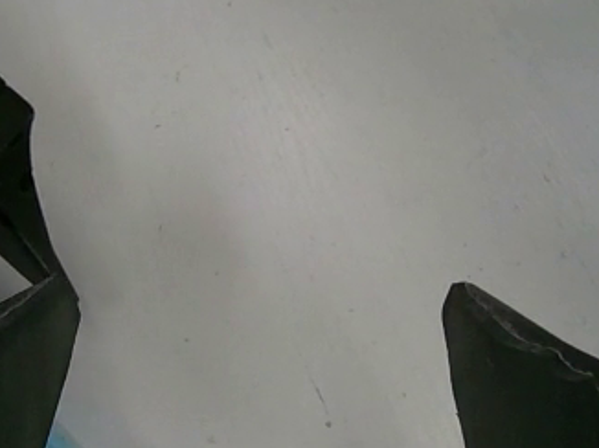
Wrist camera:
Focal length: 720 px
What's the z-distance of the point at <269, 291> from the camera?
34.2 centimetres.
Can you measure the point at <269, 291> to the point at <307, 138>?
8.5 centimetres.
how about the point at <568, 156>, is it farther than 70 centimetres from the camera
No.
